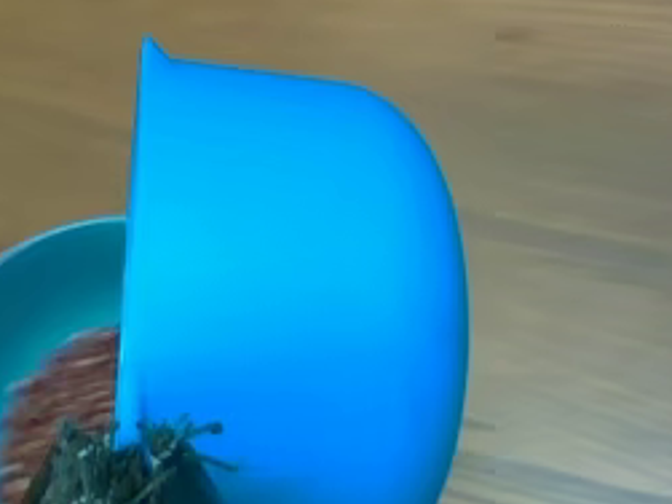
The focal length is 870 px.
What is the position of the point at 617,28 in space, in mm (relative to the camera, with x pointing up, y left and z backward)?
(117, -142, -478)

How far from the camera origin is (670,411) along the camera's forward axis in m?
0.389

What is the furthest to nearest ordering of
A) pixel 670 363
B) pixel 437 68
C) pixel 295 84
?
pixel 437 68 > pixel 670 363 > pixel 295 84

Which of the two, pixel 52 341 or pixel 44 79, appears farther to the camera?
pixel 44 79

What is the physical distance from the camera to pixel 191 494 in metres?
0.077

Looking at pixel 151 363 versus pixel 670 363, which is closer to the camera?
pixel 151 363

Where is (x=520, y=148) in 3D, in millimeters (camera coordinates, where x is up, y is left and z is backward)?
(52, -88, -451)

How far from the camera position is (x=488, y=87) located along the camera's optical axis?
1.543 ft

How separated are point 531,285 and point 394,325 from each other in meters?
0.318

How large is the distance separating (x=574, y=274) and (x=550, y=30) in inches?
5.55

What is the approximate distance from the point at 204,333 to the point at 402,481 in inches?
1.19

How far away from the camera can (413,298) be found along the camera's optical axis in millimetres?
112

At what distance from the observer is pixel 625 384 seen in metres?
0.395

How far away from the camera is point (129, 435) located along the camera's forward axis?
9.0cm

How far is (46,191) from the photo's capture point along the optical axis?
1.539 feet

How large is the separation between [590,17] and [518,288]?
6.35 inches

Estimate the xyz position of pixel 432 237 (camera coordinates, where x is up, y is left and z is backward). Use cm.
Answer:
(0.2, -1.2, -11.8)

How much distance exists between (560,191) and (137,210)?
1.177 ft

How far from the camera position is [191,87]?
12.0cm

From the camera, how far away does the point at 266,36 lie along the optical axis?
1.650 ft

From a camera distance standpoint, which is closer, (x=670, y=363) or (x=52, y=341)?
(x=52, y=341)

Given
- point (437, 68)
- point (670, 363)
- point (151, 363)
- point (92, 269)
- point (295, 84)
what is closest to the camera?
point (151, 363)
